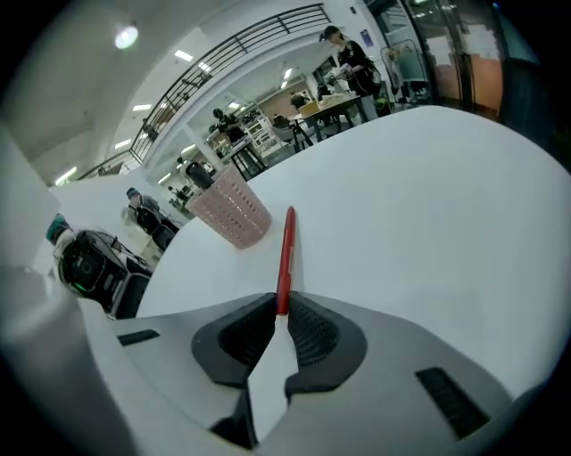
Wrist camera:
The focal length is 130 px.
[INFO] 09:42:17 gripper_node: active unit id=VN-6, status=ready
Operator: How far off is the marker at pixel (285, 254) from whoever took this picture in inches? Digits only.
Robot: 5.5
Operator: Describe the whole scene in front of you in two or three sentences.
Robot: A gripper is reaching over a white tabletop, with a slim red pen-like object between its fingers and a pink perforated cup standing nearby. Behind the table is a bright indoor space with several people, other tables and equipment. An upper level with a dark railing runs along the back.
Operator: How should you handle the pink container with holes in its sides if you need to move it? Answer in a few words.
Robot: Grip gently and keep it upright.
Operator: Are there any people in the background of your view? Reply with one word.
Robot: Yes
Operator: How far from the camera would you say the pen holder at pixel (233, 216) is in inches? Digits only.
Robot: 6.4
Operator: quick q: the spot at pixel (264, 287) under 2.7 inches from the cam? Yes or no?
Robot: no
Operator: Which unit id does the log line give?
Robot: The log line gives the unit id as VN-6.
